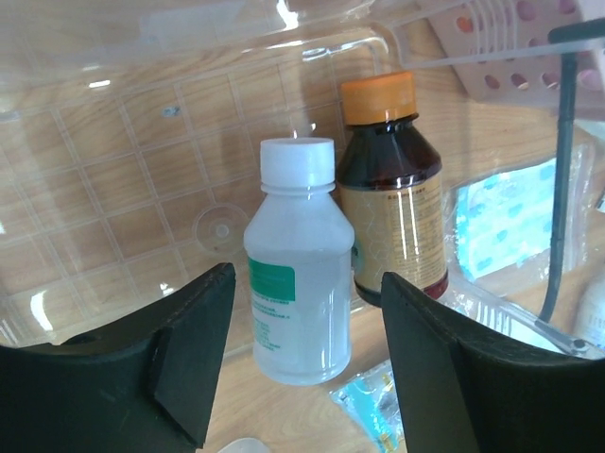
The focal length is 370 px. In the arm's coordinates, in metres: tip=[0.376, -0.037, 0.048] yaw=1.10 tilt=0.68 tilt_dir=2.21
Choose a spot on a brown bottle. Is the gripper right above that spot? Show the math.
Brown bottle: pixel (389, 167)
Where the gripper would land: (306, 275)
Gap right in the image: about 0.035 m
Gap up in the image: about 0.042 m
Image right, in the arm's axes = (cos(yaw), sin(yaw)) = (cos(1.10), sin(1.10)) = (0.454, 0.891)
Image up, in the arm's axes = (-sin(yaw), cos(yaw)) = (-0.891, 0.454)
Move = gap right * image right + gap up * image up = 0.035 * (0.454, 0.891) + 0.042 * (-0.891, 0.454) = (-0.022, 0.050) m
Target = tip + move = (0.376, -0.037) + (-0.022, 0.050) = (0.354, 0.013) m
Length of the move = sqrt((-0.022)^2 + 0.050^2) = 0.055 m
Lined up (within 0.02 m)? 0.055 >= 0.02, so no
